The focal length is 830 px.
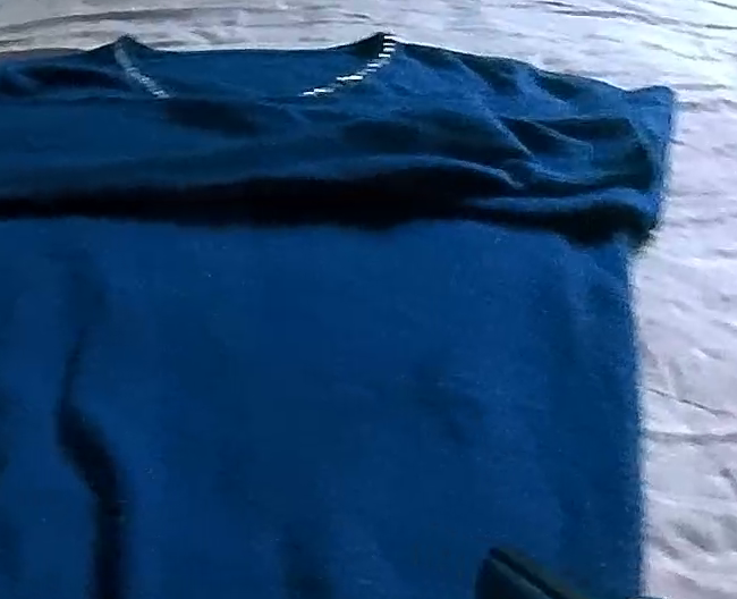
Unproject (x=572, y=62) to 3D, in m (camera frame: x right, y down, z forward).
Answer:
(0.133, -0.150, 0.521)

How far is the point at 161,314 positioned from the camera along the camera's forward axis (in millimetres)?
297

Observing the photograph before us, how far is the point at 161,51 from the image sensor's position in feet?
1.845

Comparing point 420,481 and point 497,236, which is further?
point 497,236

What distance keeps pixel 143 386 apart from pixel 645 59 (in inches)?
16.50

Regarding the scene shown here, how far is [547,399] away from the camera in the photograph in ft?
0.842

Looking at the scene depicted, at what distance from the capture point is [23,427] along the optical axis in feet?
0.800

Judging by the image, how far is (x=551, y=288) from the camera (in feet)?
0.997

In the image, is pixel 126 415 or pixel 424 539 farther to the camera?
pixel 126 415

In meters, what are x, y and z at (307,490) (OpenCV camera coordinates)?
(-0.016, 0.052, 0.228)

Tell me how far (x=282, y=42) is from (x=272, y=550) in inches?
17.42

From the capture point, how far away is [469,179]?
0.354 metres

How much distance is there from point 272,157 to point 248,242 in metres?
0.050

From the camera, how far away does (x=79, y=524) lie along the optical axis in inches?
8.37

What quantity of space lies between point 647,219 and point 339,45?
11.01 inches

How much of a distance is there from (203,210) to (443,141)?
0.361ft

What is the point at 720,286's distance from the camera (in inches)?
12.20

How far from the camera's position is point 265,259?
32.5 centimetres

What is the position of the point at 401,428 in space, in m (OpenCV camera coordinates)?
(0.010, 0.037, 0.248)

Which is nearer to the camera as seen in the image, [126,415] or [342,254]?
[126,415]

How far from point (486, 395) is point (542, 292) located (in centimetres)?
6.0

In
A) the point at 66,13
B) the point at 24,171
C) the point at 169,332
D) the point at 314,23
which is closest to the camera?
the point at 169,332

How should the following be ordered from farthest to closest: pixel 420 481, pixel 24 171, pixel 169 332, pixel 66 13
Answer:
pixel 66 13
pixel 24 171
pixel 169 332
pixel 420 481
